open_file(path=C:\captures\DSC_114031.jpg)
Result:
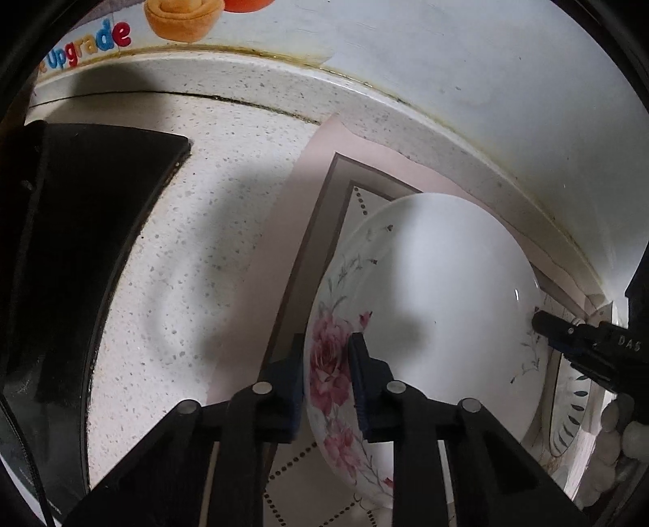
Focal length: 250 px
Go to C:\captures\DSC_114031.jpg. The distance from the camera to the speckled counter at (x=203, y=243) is 14.9 centimetres.
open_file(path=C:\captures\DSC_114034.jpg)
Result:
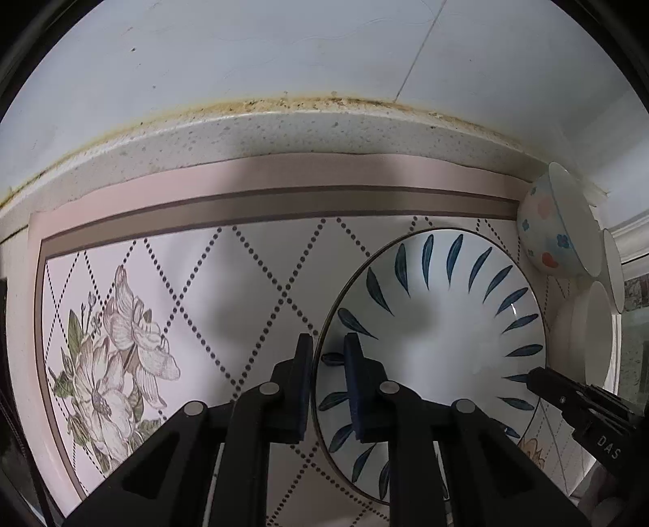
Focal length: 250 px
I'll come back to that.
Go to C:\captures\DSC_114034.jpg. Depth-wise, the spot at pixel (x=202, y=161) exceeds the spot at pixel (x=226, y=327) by 2.4 centimetres.
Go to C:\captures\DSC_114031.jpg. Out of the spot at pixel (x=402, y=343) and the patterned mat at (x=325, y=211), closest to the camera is the spot at pixel (x=402, y=343).
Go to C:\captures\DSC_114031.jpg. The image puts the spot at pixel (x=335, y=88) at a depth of 17.0 centimetres.
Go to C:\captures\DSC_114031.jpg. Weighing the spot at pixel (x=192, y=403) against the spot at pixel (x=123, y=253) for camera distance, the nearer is the spot at pixel (x=192, y=403).
